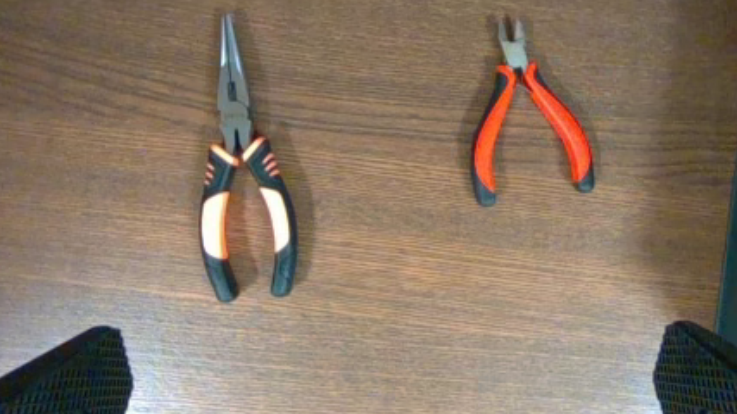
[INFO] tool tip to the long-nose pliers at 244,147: 9.6 in
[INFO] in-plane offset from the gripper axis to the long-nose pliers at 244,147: 3.4 in to the left, then 2.5 in down
